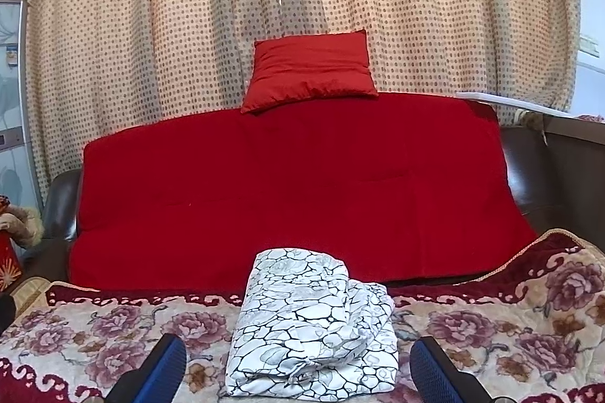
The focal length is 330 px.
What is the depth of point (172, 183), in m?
0.91
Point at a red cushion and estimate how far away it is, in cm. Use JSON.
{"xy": [298, 67], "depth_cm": 93.7}
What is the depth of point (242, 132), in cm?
91.0
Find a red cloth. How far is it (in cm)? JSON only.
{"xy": [395, 185], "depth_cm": 80.1}
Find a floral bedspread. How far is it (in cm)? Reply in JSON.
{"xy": [557, 333], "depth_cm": 46.2}
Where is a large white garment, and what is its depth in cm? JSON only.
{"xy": [313, 333], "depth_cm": 41.1}
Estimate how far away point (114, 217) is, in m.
0.93
